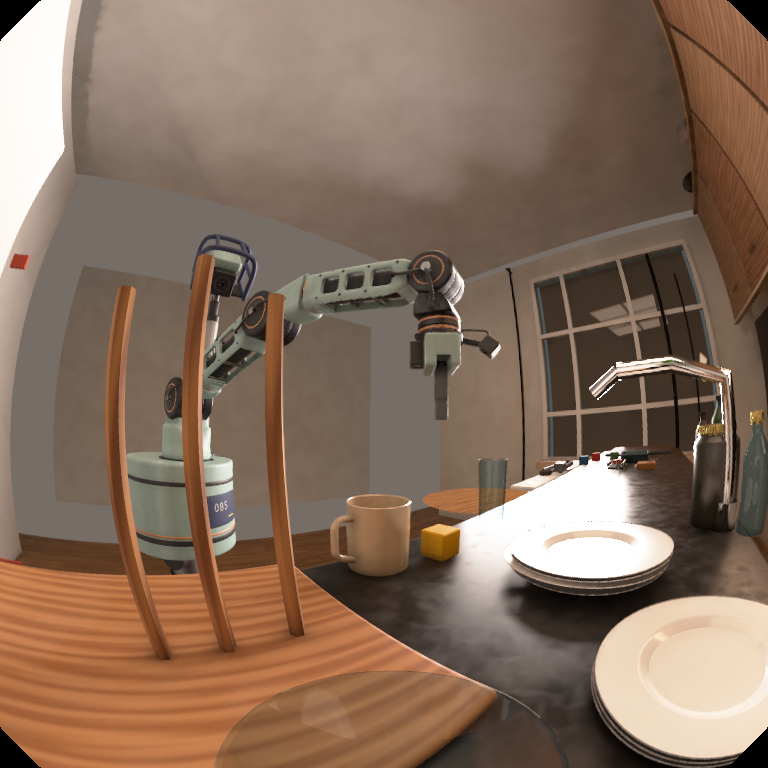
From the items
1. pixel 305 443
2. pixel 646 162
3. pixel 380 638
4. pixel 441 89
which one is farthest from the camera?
pixel 305 443

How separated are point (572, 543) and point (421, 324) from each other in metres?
0.428

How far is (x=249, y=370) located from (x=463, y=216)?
10.975 feet

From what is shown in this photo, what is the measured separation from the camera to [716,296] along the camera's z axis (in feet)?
5.033

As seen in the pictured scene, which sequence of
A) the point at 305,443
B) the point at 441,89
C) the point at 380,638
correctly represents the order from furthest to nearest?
1. the point at 305,443
2. the point at 441,89
3. the point at 380,638

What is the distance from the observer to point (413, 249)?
3.312 meters

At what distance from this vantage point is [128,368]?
2.949 meters

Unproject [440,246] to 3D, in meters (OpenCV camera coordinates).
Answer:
(0.636, -1.548, 3.224)

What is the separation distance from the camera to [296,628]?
21.6 cm

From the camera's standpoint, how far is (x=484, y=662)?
0.624 feet

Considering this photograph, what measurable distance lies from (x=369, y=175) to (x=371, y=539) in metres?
2.618

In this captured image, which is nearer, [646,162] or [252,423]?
[646,162]

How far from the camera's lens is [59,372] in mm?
2282

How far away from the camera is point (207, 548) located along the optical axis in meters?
0.185

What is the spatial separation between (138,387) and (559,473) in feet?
14.162

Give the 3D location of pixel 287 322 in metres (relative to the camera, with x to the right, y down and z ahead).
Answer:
(-0.203, -0.129, 0.623)

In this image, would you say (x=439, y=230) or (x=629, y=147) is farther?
(x=439, y=230)

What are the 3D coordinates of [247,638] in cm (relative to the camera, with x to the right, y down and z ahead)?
(-12.5, 23.4, 19.8)

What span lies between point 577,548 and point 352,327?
5.217 m

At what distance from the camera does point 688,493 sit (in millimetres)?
536

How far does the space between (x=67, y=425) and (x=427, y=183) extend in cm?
471.3

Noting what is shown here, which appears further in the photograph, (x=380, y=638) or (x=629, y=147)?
(x=629, y=147)

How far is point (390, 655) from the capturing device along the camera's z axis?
196 mm
